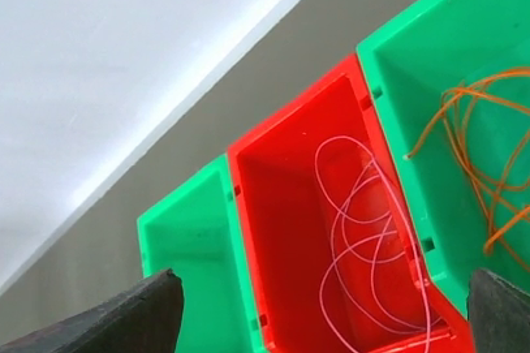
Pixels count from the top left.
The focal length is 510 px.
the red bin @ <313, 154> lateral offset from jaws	Left by 1.3 cm
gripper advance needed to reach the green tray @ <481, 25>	18.2 cm
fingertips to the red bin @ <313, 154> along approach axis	19.1 cm
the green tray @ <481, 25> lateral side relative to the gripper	Right
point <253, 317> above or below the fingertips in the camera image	Below
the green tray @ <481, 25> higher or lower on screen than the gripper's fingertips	Higher
